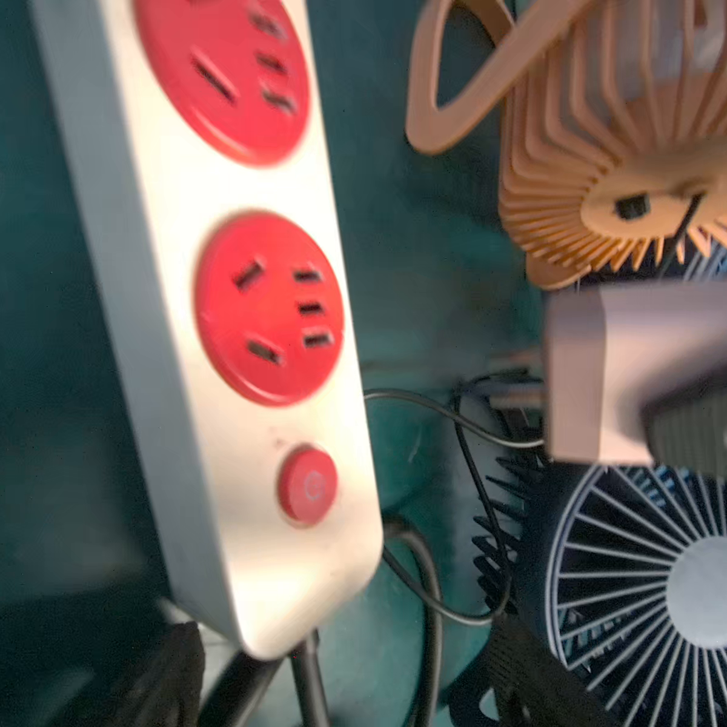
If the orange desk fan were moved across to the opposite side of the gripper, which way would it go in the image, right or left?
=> left
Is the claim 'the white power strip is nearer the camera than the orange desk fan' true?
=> yes
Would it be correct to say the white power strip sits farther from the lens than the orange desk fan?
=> no
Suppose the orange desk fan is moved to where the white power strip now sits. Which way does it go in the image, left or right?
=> left
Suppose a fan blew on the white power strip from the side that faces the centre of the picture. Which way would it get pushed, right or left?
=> left
